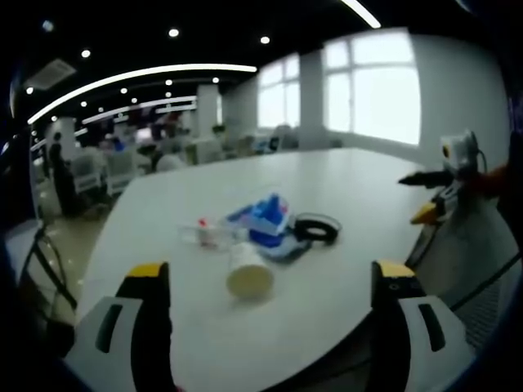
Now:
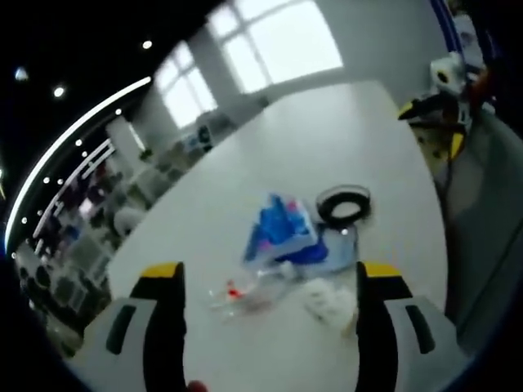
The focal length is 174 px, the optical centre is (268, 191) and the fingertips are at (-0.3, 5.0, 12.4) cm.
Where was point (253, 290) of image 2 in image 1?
[212, 229]
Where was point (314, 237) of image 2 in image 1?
[278, 230]
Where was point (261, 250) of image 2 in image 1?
[241, 219]
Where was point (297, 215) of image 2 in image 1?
[281, 215]
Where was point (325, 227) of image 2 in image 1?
[291, 232]
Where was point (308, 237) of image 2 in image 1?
[275, 227]
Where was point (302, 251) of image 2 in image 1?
[263, 234]
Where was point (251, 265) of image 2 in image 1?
[227, 223]
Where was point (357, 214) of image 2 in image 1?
[319, 236]
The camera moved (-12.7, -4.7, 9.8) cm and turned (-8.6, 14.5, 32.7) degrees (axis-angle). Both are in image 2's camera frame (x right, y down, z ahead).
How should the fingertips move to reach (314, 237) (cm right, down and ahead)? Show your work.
Match in image 1: (278, 230)
Lens distortion: small
With the camera's turn undone = (278, 230) rotated by (8.6, -14.5, -32.7) degrees = (248, 205)
Parallax in x = 248 - 314 = -66 px
Pixels from centre = 248 - 268 = -20 px
Depth = (focal length * move right - pixels from centre * move ahead) / parallax = (174 * (-12.7) - (-20) * 9.8) / (-66) = (-2209.8 - (-196)) / (-66) = -2013.8 / (-66) = 30.5 cm
Right of the camera ~ 8.4 cm
Down from the camera ~ 8.4 cm
From the fingertips = (right, down, depth) - fingertips = (8.4, 8.4, 30.5) - (-0.3, 5.0, 12.4) = (8.7, 3.4, 18.1) cm
Between the fingers? no
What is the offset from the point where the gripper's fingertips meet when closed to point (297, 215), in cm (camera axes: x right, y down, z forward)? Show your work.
Match in image 1: (281, 215)
Lens distortion: small
With the camera's turn undone = (281, 215) rotated by (8.6, -14.5, -32.7) degrees = (243, 192)
Parallax in x = 243 - 297 = -54 px
Pixels from centre = 243 - 268 = -25 px
Depth = (focal length * move right - pixels from centre * move ahead) / parallax = (174 * (-12.7) - (-25) * 9.8) / (-54) = (-2209.8 - (-245)) / (-54) = -1964.8 / (-54) = 36.4 cm
Right of the camera ~ 6.2 cm
Down from the camera ~ 5.0 cm
From the fingertips = (right, down, depth) - fingertips = (6.2, 5.0, 36.4) - (-0.3, 5.0, 12.4) = (6.5, 0.0, 24.0) cm
Between the fingers? no
